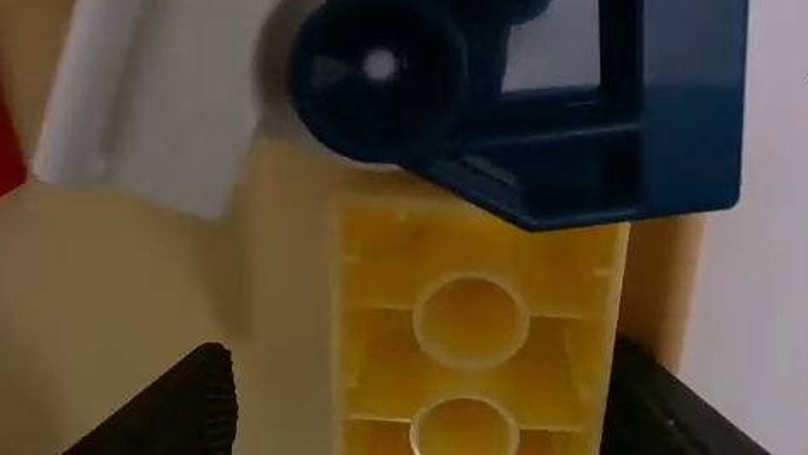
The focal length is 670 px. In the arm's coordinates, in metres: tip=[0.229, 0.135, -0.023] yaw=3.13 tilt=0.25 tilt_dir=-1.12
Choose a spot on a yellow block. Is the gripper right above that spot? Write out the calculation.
Yellow block: at (473, 375)
Going straight down, the gripper lands at: (413, 377)
Offset right in the picture ≈ 0.009 m
Offset up in the picture ≈ 0.009 m
Picture right, in the arm's axes = (cos(yaw), sin(yaw)) = (cos(3.13), sin(3.13)) = (-1.000, 0.012)
Picture up, in the arm's axes = (-sin(yaw), cos(yaw)) = (-0.012, -1.000)
Move = offset right × picture right + offset up × picture up = 0.009 × (-1.000, 0.012) + 0.009 × (-0.012, -1.000) = (-0.009, -0.009) m
Target = tip + move = (0.229, 0.135) + (-0.009, -0.009) = (0.220, 0.126) m
Distance to move = √((-0.009)² + (-0.009)²) = 0.013 m
Lined up (within 0.02 m)? 0.013 < 0.02, so yes
